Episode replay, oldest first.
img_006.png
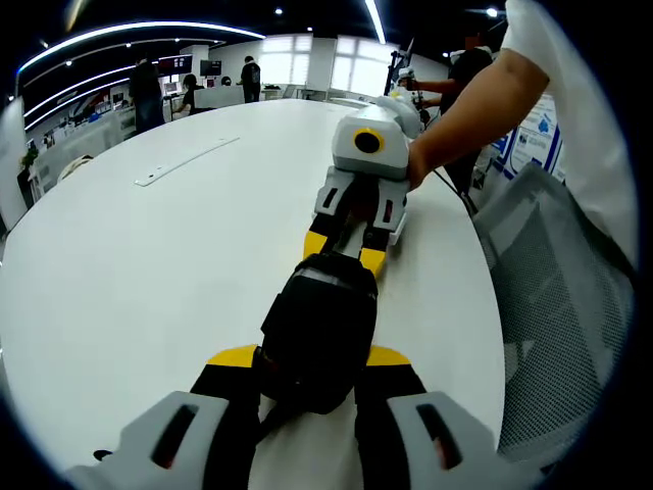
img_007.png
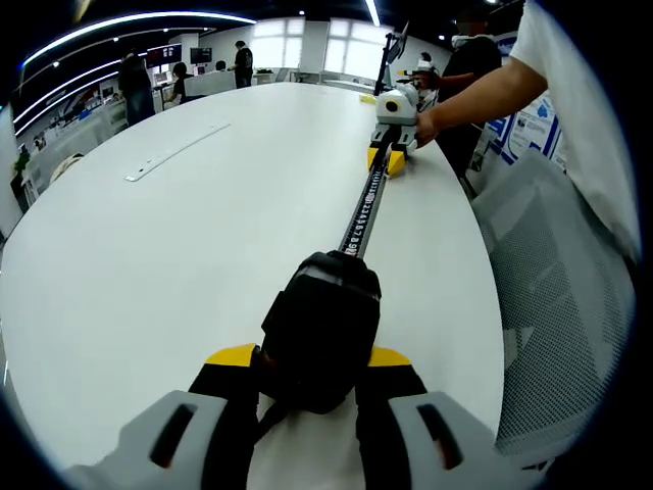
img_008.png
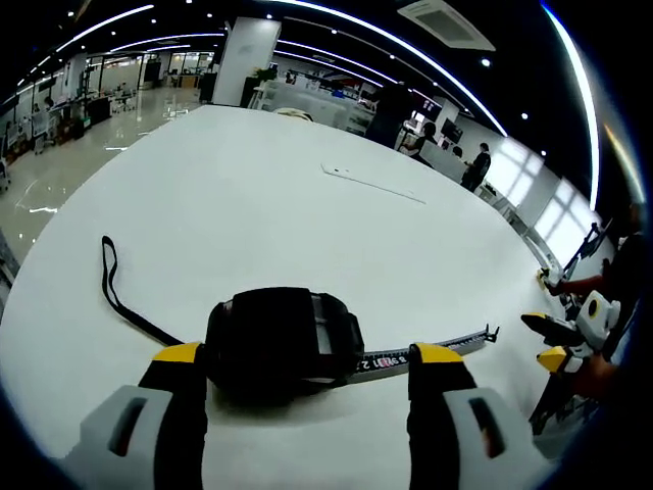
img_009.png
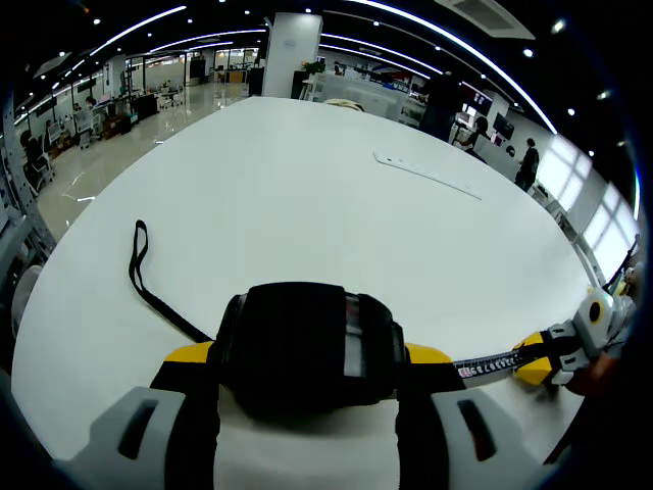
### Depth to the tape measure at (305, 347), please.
About 6 centimetres

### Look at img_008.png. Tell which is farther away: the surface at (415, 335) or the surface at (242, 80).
The surface at (242, 80)

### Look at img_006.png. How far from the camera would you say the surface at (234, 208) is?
About 26 centimetres

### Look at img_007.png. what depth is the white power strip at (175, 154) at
About 33 centimetres

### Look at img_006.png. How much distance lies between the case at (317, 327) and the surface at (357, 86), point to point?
About 579 centimetres

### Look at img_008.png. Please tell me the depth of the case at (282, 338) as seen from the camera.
About 8 centimetres

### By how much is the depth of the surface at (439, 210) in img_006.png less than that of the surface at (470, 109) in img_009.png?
193 centimetres

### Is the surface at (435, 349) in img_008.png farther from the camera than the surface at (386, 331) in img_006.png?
No

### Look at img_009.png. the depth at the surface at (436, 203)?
About 31 centimetres

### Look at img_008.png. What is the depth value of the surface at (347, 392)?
About 14 centimetres

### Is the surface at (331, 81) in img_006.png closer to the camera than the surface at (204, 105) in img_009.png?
No

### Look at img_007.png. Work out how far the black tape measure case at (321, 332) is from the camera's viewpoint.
About 7 centimetres

